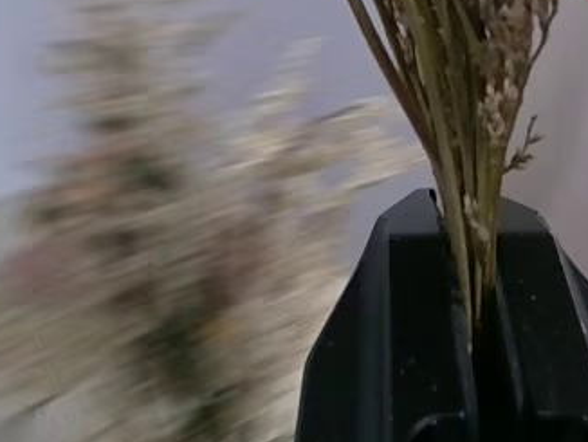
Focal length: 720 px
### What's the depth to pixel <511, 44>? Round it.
3 in.

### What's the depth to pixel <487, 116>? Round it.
3 in.

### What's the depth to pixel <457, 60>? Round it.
3 in.

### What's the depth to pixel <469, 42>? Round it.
3 in.

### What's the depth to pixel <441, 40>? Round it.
3 in.

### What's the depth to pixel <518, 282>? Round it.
3 in.

